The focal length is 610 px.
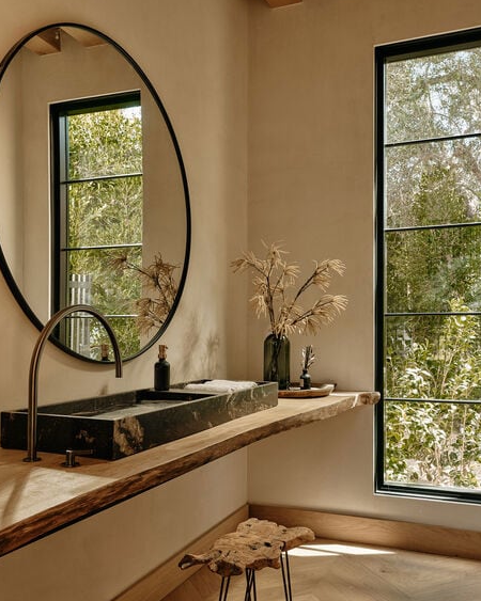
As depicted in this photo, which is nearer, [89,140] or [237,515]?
[89,140]

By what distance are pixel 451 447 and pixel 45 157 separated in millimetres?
2230

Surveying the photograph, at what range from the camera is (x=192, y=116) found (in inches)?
112

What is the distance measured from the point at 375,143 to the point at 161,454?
2171 mm

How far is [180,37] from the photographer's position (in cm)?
277

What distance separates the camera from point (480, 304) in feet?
9.58

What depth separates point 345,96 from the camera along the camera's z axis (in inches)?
125

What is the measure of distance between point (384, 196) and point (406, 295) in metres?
0.52

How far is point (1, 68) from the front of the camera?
1775mm

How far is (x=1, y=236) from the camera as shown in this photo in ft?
5.79

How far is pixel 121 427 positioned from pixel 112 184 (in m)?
1.05

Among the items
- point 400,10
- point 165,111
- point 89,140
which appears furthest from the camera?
point 400,10

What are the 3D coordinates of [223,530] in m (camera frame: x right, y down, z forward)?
(-0.08, 1.13, 2.99)

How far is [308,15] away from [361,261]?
4.41 feet

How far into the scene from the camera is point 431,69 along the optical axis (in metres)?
3.08

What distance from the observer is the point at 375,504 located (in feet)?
9.87

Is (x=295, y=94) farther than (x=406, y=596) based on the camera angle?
Yes

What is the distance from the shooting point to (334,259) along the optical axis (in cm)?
314

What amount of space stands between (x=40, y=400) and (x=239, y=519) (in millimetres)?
1635

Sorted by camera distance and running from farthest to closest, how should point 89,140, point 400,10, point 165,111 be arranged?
point 400,10 → point 165,111 → point 89,140

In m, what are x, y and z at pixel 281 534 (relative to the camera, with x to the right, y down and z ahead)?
(0.14, 0.77, 2.00)

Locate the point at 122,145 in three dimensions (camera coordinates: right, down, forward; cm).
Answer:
(-43, -56, 226)
